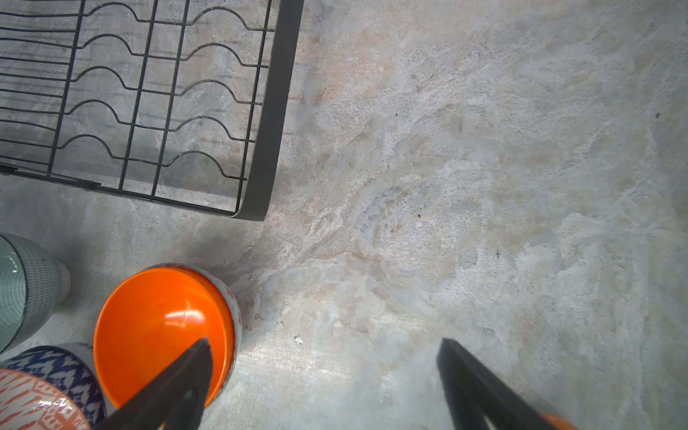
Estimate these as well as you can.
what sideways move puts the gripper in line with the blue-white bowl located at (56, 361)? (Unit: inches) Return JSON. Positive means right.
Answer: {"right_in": -8.8}
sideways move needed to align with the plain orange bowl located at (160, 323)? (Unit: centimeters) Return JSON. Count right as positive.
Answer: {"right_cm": -15.1}
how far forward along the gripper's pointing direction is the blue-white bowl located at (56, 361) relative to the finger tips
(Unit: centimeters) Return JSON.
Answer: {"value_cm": 6.8}
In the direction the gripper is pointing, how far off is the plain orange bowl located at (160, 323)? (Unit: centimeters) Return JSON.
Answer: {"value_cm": 9.6}
